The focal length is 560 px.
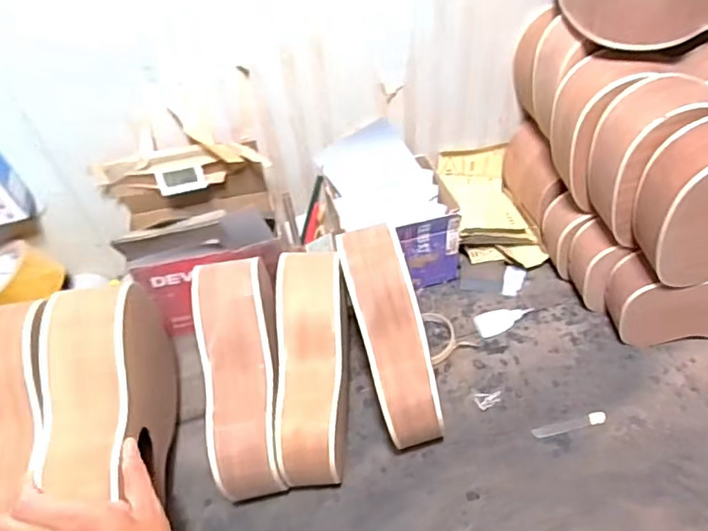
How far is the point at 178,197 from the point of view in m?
0.81

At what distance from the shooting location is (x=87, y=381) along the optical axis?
55.7cm

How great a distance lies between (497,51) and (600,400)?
1.665 ft

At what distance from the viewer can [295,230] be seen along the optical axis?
887 mm

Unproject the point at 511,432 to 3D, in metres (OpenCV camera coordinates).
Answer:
(0.209, 0.221, 0.701)

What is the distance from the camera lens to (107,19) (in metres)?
0.68

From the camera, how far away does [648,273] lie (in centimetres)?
66.5

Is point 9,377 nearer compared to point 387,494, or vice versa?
point 9,377

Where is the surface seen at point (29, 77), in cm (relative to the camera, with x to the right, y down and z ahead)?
(-35.0, -20.4, 69.0)

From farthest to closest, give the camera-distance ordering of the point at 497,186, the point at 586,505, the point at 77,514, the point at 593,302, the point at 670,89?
the point at 497,186, the point at 593,302, the point at 586,505, the point at 670,89, the point at 77,514

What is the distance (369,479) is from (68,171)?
1.758 feet

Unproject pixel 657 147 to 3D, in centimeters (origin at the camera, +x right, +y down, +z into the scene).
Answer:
(32.7, -12.7, 56.7)

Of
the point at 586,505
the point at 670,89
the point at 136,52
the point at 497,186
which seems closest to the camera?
the point at 670,89

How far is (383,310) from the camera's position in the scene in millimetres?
630

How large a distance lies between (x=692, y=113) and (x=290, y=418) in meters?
0.53

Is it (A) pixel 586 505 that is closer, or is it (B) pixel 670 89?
(B) pixel 670 89

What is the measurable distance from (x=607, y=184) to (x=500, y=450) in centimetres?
36.4

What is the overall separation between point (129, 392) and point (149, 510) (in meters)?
0.11

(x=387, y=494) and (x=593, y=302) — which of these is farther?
(x=593, y=302)

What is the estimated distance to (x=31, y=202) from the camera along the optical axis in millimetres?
787

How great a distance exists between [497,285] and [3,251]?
27.30 inches

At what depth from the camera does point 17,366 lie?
608mm

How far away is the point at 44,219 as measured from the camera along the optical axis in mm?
815
